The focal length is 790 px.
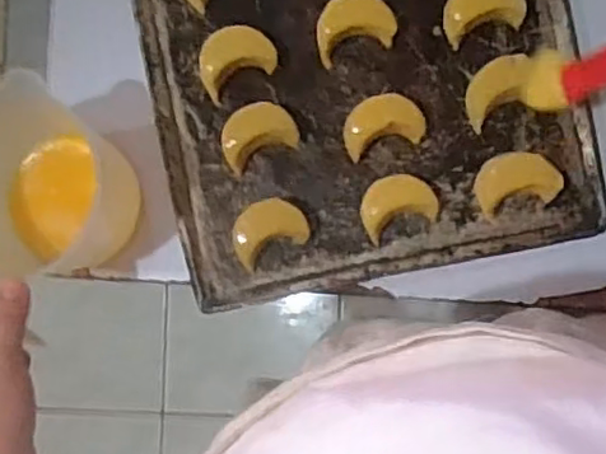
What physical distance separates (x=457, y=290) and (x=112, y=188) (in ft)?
0.93

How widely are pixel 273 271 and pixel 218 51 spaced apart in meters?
0.18

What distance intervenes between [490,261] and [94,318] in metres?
0.92

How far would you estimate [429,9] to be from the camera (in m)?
0.64

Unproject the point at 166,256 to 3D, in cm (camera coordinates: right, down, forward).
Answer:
(-10.7, 2.3, 63.5)

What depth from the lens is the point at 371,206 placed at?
609 millimetres

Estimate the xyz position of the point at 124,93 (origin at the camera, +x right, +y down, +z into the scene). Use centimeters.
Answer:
(-14.2, -10.6, 65.2)

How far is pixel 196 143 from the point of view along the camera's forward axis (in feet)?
2.10

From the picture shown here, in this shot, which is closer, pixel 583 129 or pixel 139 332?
pixel 583 129

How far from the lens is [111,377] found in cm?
138.4

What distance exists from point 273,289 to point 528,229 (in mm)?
208

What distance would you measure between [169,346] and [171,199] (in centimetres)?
81.7

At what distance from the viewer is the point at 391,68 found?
63.7 centimetres

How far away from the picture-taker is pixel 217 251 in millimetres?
632

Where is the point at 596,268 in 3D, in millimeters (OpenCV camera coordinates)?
(231, 33, 604)

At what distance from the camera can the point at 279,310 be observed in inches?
57.13

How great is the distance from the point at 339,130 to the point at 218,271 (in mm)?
149

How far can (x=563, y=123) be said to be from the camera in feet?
2.00

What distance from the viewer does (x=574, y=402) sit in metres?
0.26

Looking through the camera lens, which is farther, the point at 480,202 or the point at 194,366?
the point at 194,366
